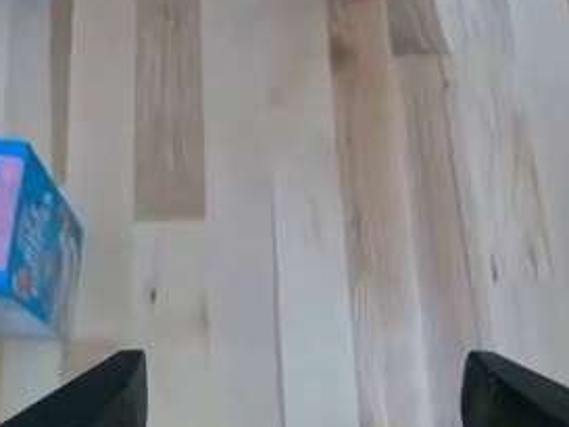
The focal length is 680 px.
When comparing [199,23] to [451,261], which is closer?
[451,261]

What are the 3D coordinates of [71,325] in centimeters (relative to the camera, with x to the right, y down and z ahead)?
(-13.1, 7.0, 40.5)

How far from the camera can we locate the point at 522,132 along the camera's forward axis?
47.5 cm

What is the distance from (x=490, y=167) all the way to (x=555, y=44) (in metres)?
0.111

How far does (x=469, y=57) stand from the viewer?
49.3cm

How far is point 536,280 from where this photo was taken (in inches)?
17.25

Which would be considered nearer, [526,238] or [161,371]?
[161,371]

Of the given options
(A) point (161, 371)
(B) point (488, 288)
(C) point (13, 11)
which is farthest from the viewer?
(C) point (13, 11)

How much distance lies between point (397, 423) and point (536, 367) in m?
0.095

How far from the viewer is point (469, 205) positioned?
454mm

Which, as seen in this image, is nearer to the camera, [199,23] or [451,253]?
[451,253]

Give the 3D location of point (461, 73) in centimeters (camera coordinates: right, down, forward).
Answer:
(12.3, -9.6, 48.8)

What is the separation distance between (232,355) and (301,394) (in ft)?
0.158

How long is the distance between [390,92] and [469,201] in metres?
0.093

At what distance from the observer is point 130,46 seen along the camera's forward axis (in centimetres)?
47.7

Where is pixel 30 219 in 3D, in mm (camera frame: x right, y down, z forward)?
(-124, 3, 323)

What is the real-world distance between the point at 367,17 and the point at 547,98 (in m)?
0.137

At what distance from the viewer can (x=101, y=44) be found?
0.476 metres

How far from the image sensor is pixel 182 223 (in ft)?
1.427

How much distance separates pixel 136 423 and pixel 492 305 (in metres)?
0.371

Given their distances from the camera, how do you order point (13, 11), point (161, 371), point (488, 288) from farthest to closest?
point (13, 11), point (488, 288), point (161, 371)

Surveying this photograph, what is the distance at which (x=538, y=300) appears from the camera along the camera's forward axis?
0.434 m

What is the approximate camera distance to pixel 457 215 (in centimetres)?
45.0
